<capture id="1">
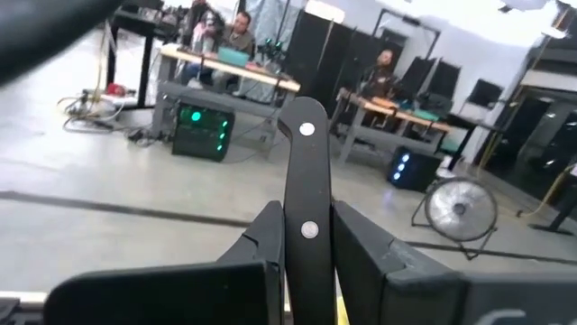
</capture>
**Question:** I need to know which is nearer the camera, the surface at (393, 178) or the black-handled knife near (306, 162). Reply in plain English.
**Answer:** The black-handled knife near (306, 162), by the look of it.

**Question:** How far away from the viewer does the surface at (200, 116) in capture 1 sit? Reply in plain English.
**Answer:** About 2.55 m.

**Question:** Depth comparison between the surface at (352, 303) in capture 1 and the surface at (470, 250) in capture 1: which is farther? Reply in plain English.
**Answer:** That's the surface at (470, 250) in capture 1.

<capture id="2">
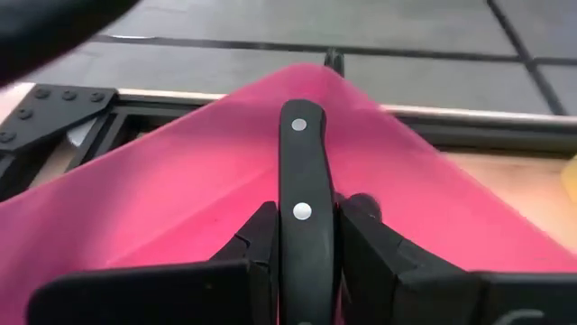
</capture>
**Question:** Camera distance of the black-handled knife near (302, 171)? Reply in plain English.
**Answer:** The depth is 0.10 m.

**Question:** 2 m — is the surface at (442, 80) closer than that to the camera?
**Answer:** yes

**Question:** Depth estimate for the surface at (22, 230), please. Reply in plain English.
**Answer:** The surface at (22, 230) sits about 0.13 m away.

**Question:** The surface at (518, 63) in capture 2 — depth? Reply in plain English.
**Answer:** It's 1.62 m away.

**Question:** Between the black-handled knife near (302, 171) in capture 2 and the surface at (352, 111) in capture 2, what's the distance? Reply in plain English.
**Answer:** Just about 0.07 m.

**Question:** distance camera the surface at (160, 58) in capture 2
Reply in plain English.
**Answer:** Roughly 1.70 m.

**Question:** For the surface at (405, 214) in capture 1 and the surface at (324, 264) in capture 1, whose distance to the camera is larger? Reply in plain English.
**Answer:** The surface at (405, 214) in capture 1 is more distant.

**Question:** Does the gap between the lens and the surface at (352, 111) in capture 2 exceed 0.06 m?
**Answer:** yes

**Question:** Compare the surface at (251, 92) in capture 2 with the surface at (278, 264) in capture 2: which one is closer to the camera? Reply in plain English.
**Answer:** That would be the surface at (278, 264) in capture 2.

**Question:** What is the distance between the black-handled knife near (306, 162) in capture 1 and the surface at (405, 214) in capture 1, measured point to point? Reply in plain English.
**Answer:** roughly 3.10 m

